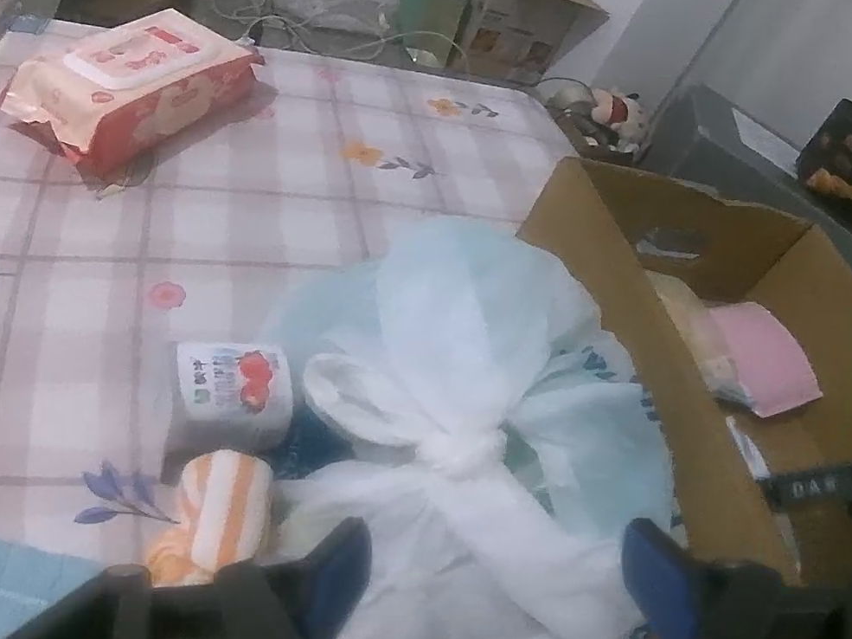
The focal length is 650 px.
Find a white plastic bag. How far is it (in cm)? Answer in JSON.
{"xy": [464, 347], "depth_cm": 25.7}
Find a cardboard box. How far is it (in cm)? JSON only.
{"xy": [593, 214], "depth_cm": 34.6}
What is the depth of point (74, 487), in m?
0.245
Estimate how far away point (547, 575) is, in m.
0.221
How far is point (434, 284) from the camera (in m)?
0.275
